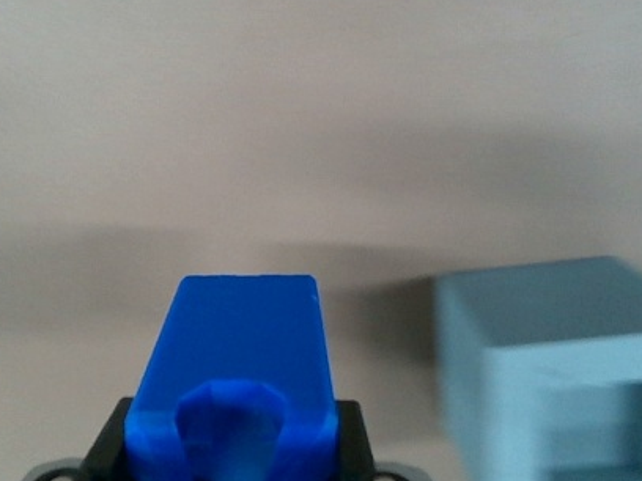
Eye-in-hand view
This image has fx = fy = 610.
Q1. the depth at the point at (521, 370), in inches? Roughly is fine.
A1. 9

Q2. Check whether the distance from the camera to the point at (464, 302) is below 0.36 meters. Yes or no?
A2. Yes

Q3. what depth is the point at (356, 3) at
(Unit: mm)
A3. 271

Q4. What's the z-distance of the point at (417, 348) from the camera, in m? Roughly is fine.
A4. 0.32

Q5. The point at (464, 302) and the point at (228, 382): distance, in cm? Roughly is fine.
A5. 16

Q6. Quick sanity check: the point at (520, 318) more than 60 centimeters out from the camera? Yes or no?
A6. No

